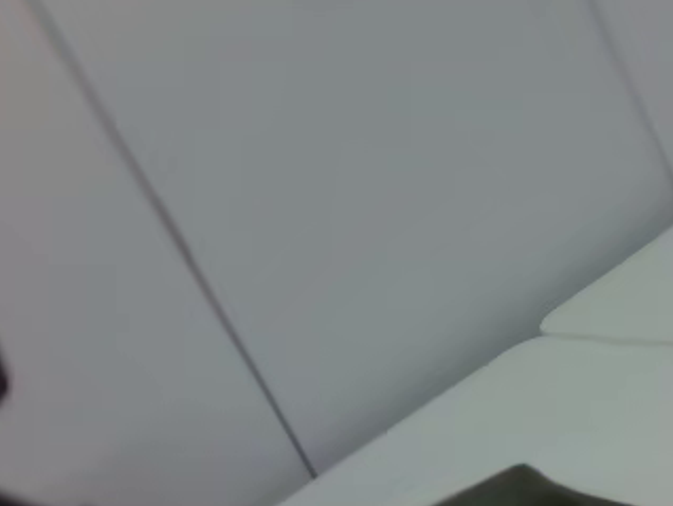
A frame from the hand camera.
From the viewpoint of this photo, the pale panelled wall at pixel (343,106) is 37.4 inches away.
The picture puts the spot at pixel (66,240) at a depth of 34.5 inches.
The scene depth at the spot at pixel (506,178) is 39.4 inches.
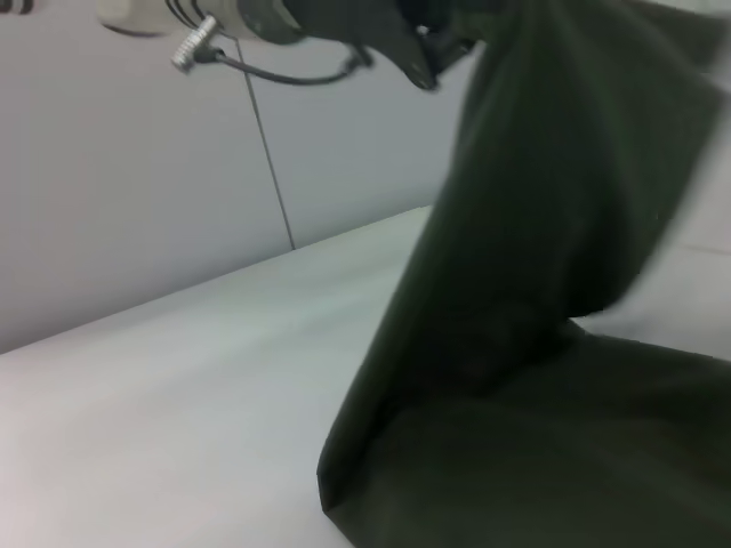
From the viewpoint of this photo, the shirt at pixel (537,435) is 15.2 inches away.
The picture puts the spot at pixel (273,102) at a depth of 34.5 inches.
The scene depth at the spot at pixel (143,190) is 32.6 inches.
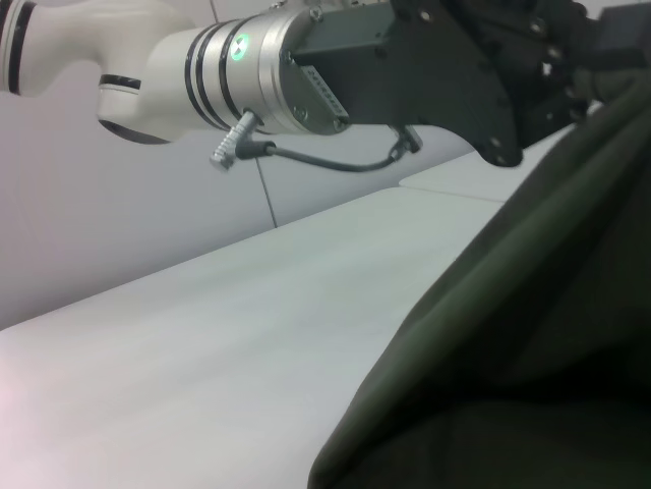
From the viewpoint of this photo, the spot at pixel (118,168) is 32.3 inches away.
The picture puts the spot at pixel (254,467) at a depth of 14.9 inches.
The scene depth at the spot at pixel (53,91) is 30.2 inches.
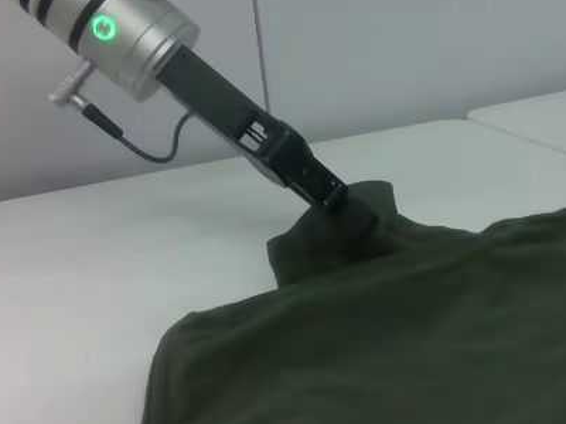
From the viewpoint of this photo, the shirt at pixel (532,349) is 16.1 inches away.
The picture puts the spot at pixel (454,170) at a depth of 27.9 inches.
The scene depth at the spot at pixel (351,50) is 33.7 inches.
